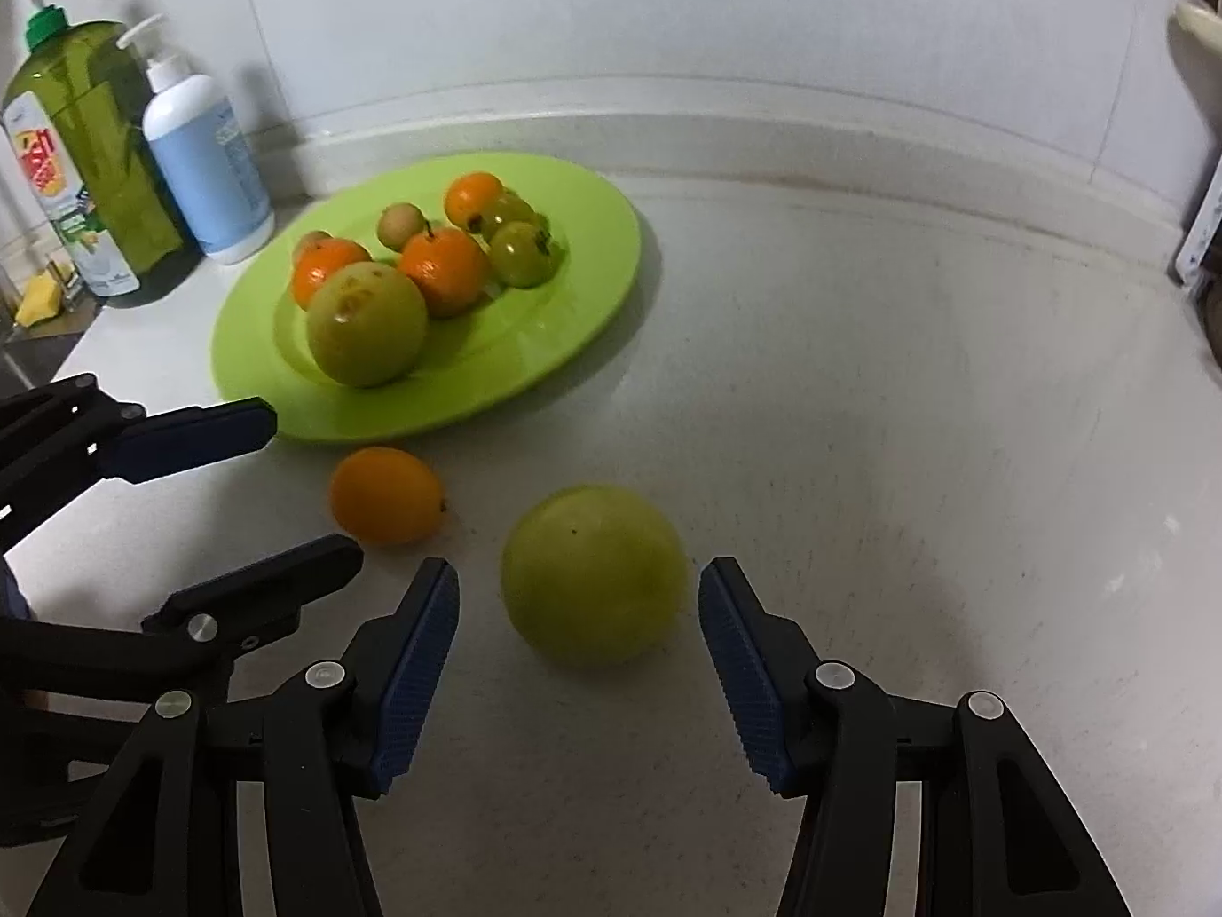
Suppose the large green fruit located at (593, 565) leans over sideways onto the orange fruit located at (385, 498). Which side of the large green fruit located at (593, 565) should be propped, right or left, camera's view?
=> Left.
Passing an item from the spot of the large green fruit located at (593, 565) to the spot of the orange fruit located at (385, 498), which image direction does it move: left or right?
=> Left.
